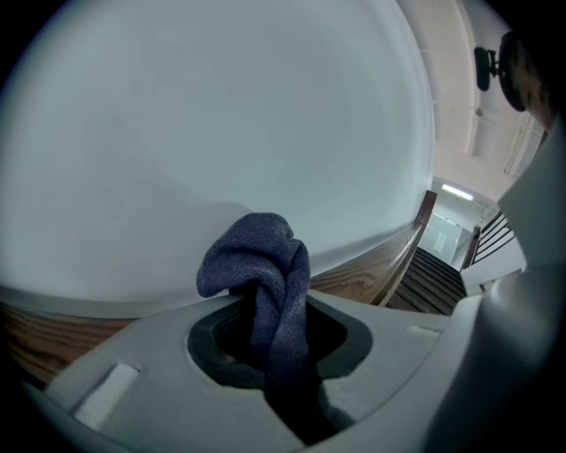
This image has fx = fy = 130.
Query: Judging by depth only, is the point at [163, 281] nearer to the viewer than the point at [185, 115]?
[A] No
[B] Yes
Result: A
